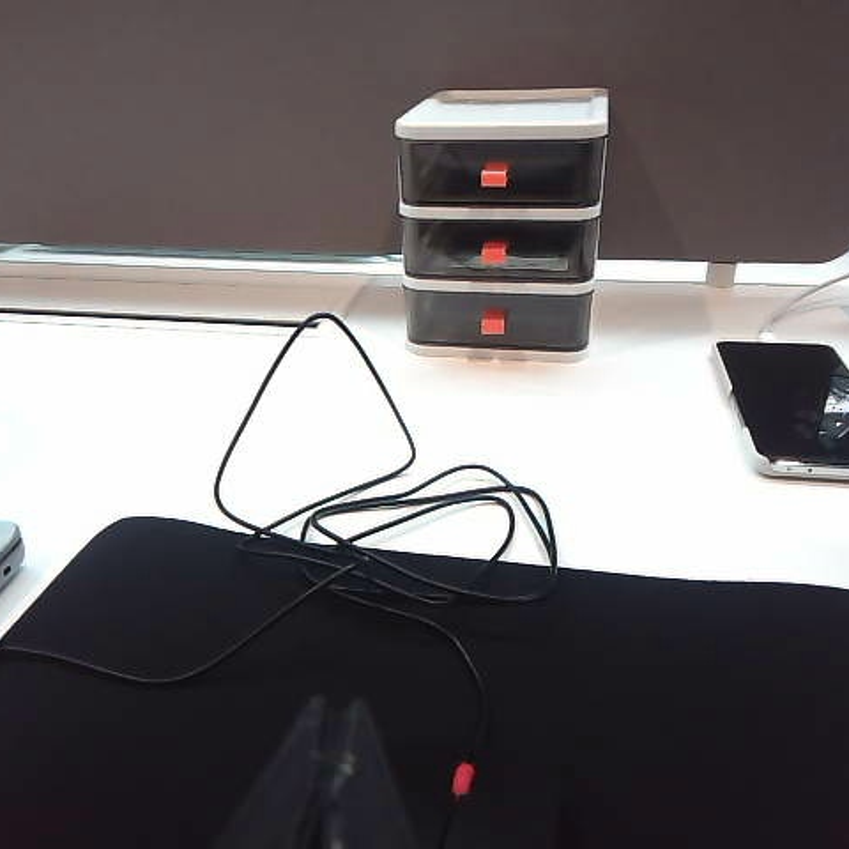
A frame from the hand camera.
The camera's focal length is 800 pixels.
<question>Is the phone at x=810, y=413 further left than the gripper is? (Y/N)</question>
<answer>N</answer>
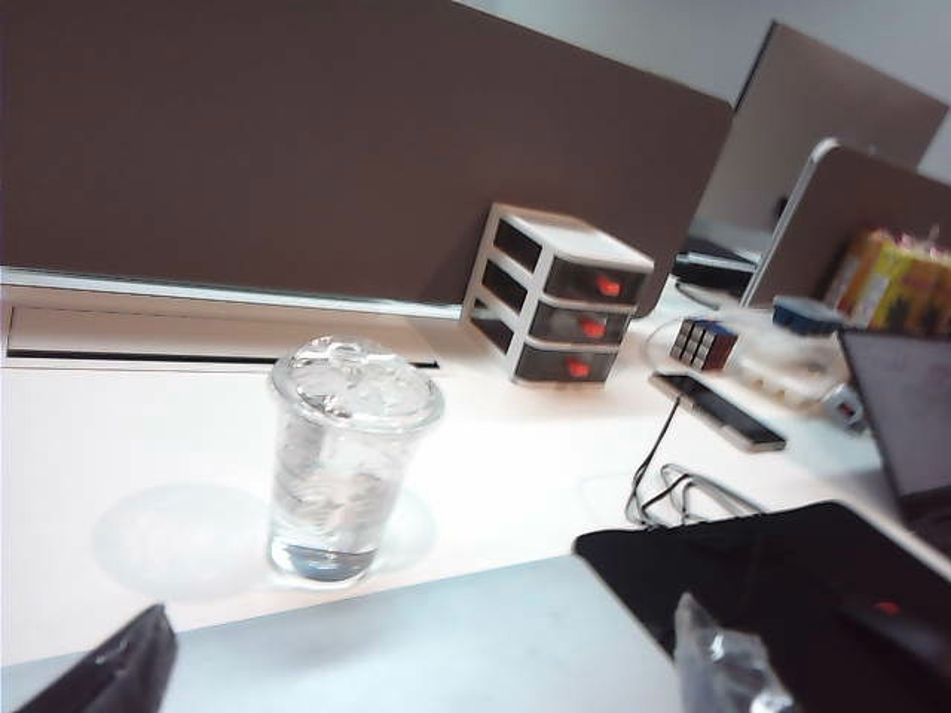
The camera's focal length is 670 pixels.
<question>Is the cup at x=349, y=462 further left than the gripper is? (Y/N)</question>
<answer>Y</answer>
